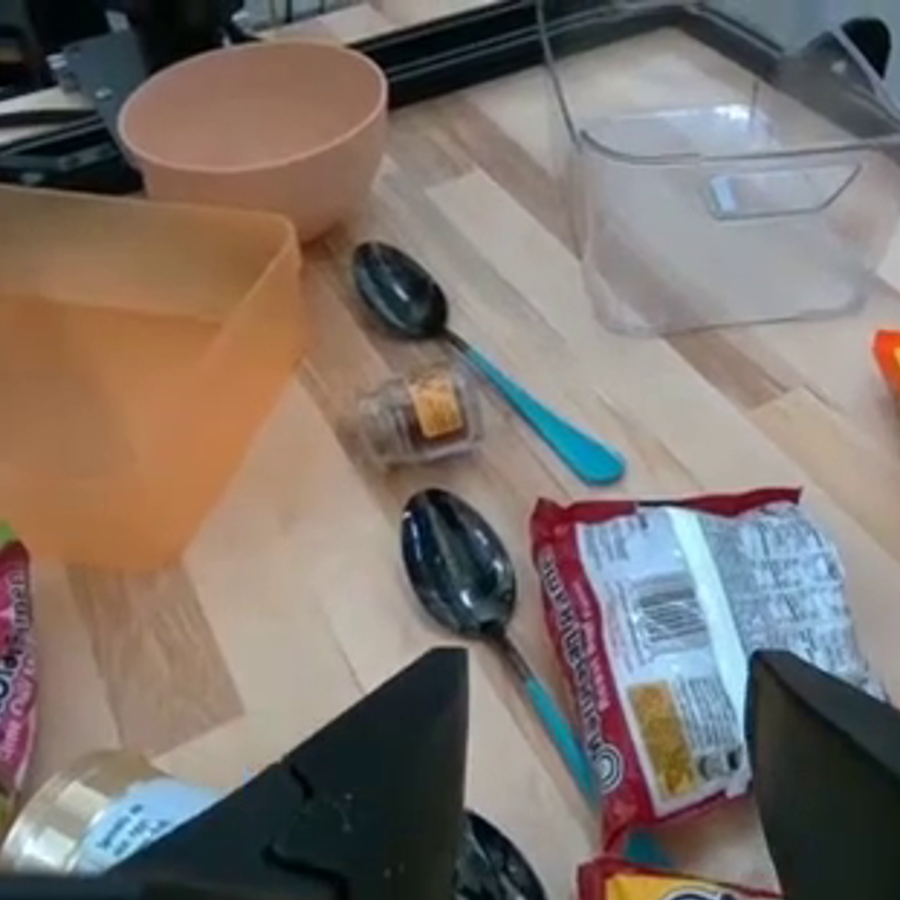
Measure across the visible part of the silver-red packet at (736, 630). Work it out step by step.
Physical size ≈ 10.3 cm
Edges: (566, 678), (845, 601)
Apparent size = √((845 − 566)² + (678 − 601)²) = 289 px
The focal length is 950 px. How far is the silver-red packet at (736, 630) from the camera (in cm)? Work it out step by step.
Distance from the camera = focal length × physical size / apparent size = 950 × 10.3 / 289 = 33.9 cm
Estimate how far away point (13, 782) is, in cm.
32.6
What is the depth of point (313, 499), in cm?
43.5
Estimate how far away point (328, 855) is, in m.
0.061
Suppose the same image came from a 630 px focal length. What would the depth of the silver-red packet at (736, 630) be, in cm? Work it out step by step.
Distance from the camera = focal length × physical size / apparent size = 630 × 10.3 / 289 = 22.5 cm
